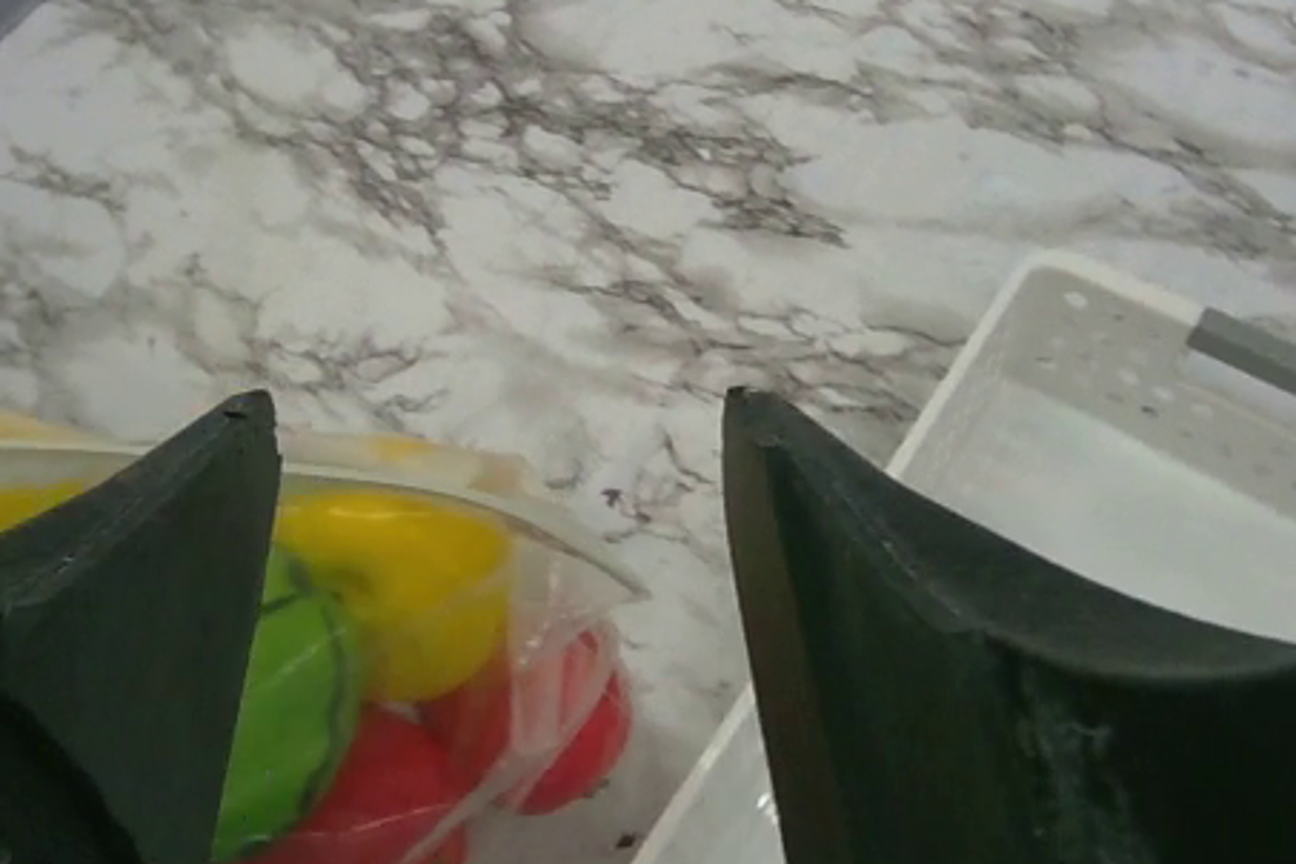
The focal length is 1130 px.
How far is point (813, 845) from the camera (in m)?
0.103
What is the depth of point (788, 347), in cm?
52.3
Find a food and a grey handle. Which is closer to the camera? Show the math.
Food: pixel (416, 567), depth ≈ 29.7 cm
Grey handle: pixel (1231, 339), depth ≈ 40.3 cm
Depths: 29.7 < 40.3
Closer to the camera: food
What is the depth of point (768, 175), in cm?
58.0
